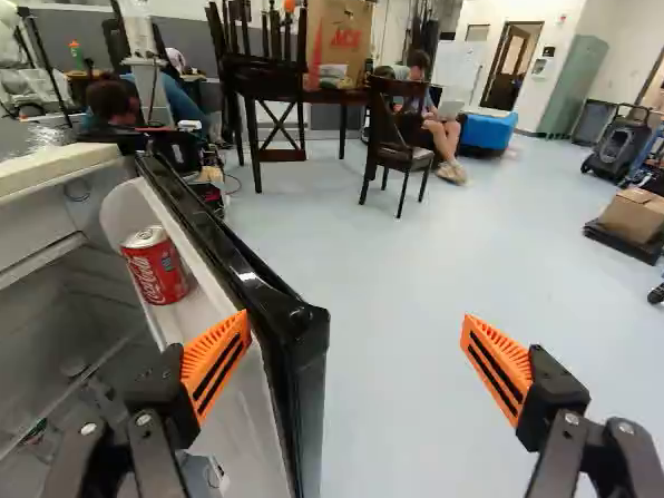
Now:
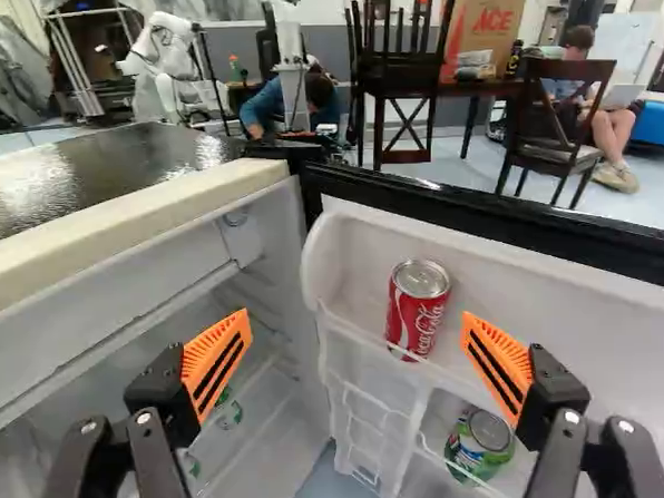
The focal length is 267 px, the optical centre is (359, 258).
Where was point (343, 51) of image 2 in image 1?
[209, 49]
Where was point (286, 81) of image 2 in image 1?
[140, 76]
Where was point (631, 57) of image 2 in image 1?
[467, 78]
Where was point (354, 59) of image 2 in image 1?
[220, 58]
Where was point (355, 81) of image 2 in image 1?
[223, 80]
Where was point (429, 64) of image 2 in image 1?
[290, 71]
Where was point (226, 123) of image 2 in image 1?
[68, 116]
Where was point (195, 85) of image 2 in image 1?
[24, 73]
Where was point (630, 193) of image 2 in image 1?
[460, 184]
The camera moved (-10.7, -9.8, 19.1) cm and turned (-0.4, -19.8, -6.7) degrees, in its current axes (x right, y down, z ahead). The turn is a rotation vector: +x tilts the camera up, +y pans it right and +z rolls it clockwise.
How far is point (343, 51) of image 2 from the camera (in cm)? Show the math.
Match in image 1: (209, 49)
Lens distortion: small
Without the rotation = (209, 49) rotated by (0.4, 19.8, 6.7) degrees = (335, 58)
Shift in x = 335 - 343 = -8 px, too small to triangulate
Estimated depth ≈ 275.0 cm
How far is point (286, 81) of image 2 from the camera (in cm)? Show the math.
Match in image 1: (140, 76)
Lens distortion: small
Without the rotation = (140, 76) rotated by (0.4, 19.8, 6.7) degrees = (281, 89)
Shift in y = 89 - 81 = 8 px, too small to triangulate
Estimated depth ≈ 138.0 cm
